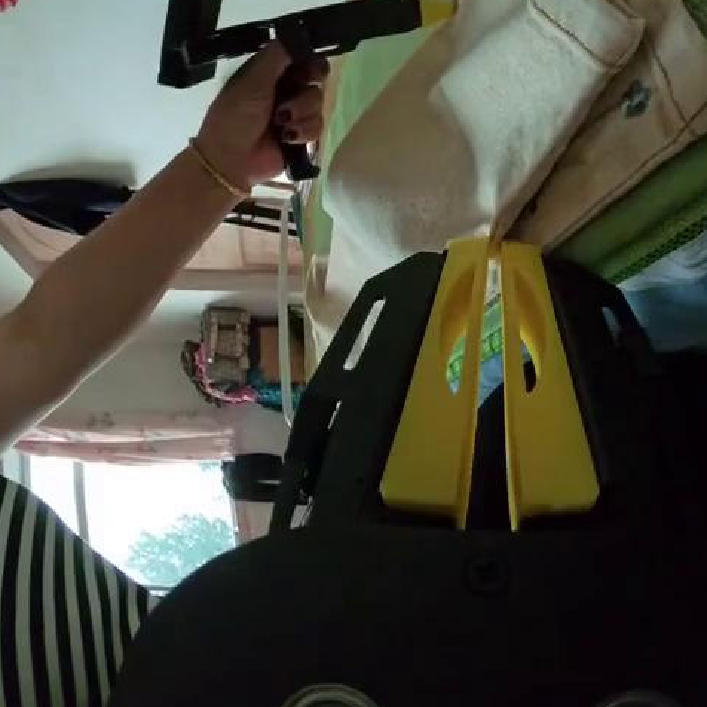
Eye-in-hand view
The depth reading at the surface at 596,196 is 0.17m.
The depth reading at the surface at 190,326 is 4.14m.
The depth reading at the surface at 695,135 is 0.11m.
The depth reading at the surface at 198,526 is 4.46m.
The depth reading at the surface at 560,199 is 0.19m.
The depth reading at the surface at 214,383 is 3.63m.
